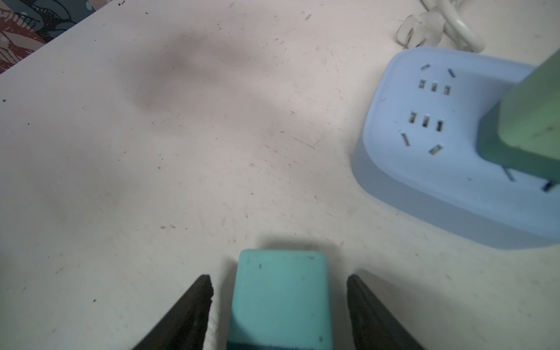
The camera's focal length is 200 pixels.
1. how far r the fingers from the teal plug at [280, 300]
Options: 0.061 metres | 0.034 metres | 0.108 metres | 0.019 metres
0.019 metres
